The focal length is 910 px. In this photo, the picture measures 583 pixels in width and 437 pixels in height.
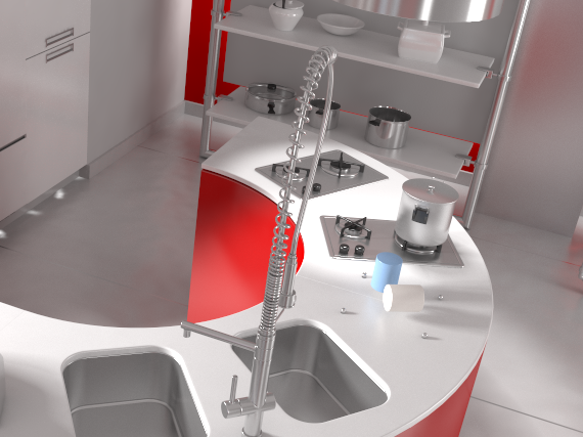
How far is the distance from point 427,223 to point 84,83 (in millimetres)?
2580

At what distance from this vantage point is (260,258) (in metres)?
3.45

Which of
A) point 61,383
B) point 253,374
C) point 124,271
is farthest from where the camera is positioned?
point 124,271

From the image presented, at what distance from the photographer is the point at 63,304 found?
13.3 ft

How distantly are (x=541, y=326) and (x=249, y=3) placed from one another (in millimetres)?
2585

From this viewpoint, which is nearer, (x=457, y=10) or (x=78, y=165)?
(x=457, y=10)

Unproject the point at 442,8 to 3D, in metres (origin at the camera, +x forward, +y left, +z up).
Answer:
(2.71, -0.44, 0.61)

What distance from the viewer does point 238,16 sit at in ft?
17.1

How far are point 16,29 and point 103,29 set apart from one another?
83 cm

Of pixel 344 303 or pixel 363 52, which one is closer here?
pixel 344 303

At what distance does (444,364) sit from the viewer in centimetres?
251

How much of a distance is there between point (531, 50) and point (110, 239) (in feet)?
8.15

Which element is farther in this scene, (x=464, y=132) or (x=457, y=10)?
(x=464, y=132)

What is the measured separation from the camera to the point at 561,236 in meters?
5.36

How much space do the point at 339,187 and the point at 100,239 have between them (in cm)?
166

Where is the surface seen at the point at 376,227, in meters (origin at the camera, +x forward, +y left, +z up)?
(3.18, -0.30, -0.03)

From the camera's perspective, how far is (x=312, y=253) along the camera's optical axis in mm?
2970

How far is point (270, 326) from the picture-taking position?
6.51 feet

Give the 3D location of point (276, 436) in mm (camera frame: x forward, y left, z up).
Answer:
(2149, 35, -521)

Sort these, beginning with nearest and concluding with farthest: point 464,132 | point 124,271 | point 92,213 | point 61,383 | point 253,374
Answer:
1. point 253,374
2. point 61,383
3. point 124,271
4. point 92,213
5. point 464,132

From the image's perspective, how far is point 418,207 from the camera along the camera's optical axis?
298cm

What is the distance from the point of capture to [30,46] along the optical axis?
4.31 meters

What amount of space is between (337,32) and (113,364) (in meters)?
3.13
